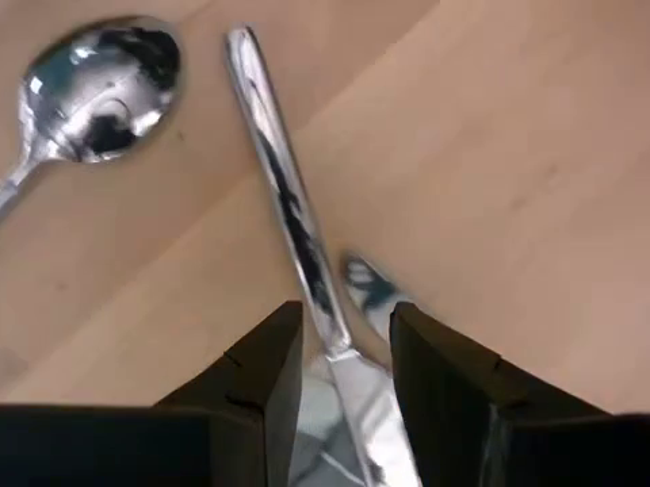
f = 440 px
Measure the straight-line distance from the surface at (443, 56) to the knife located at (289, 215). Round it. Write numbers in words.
Eight centimetres
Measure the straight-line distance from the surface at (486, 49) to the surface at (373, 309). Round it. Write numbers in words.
Ten centimetres
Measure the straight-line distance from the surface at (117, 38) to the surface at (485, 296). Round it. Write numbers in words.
Fifteen centimetres
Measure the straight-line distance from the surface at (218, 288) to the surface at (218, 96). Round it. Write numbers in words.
Six centimetres
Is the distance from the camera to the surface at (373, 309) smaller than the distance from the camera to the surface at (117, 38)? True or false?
False
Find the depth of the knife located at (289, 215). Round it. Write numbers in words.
Fifteen centimetres
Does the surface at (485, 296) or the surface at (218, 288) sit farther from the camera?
The surface at (485, 296)
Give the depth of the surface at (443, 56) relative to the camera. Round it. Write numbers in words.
Fifteen centimetres
